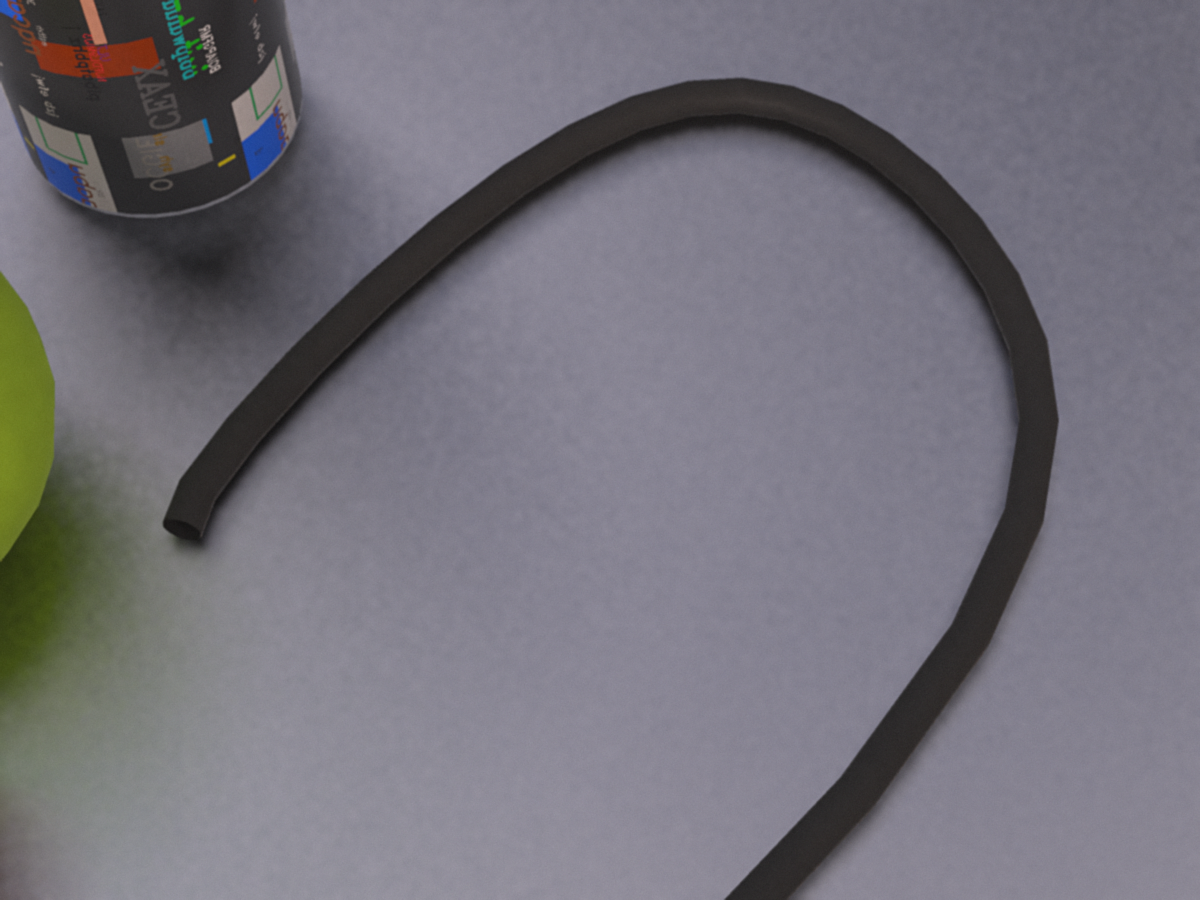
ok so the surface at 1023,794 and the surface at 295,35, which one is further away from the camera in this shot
surface at 295,35
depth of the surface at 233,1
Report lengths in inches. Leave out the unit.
13.3
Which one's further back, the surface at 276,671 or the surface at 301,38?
surface at 301,38
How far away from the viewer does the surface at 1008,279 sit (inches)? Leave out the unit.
14.0
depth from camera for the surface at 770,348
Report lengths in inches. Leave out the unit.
14.1
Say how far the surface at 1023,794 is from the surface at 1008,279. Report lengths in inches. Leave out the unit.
3.7
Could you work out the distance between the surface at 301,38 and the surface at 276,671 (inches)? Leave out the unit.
5.4
